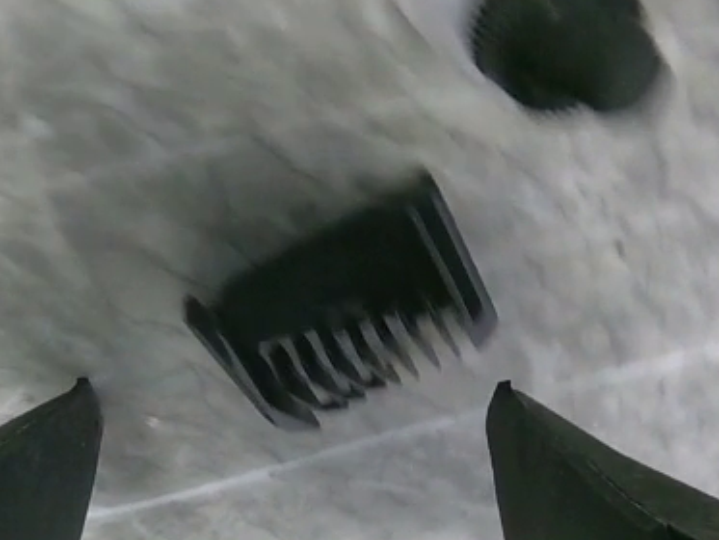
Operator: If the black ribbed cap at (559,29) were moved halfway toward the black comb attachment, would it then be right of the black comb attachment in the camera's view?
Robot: yes
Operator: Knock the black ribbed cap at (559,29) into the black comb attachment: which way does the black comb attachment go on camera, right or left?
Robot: left
